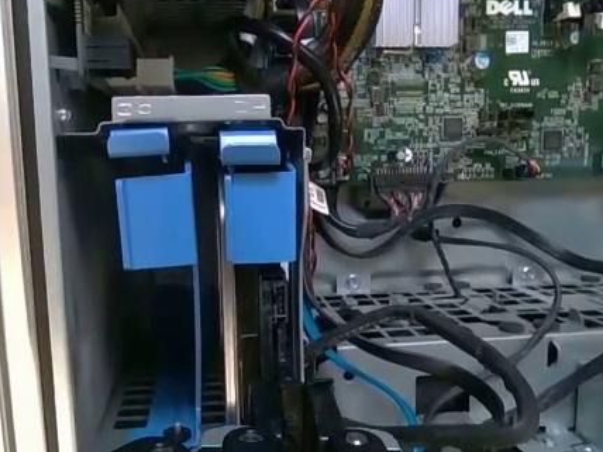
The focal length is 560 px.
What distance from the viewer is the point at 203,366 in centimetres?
19.3

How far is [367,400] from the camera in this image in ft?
0.759

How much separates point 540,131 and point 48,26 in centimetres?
26.9

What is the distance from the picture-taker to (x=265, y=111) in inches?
6.12

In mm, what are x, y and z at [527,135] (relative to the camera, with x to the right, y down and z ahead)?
(123, -49, 319)

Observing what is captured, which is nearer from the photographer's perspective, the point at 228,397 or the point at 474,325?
the point at 228,397

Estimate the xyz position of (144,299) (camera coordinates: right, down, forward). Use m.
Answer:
(-0.084, 0.039, 0.293)

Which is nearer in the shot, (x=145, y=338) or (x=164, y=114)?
(x=164, y=114)

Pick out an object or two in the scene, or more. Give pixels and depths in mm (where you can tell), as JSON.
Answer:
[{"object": "board", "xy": [529, 72], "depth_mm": 315}, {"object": "cables", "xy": [472, 354]}]

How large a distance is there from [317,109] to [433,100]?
83mm

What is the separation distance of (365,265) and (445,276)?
1.89 inches

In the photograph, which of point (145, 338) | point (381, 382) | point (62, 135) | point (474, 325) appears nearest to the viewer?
point (62, 135)

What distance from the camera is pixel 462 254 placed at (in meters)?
0.332

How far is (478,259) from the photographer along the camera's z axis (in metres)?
0.333

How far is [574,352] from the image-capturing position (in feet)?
0.808

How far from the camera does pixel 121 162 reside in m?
0.153

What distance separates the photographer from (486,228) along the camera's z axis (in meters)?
0.334
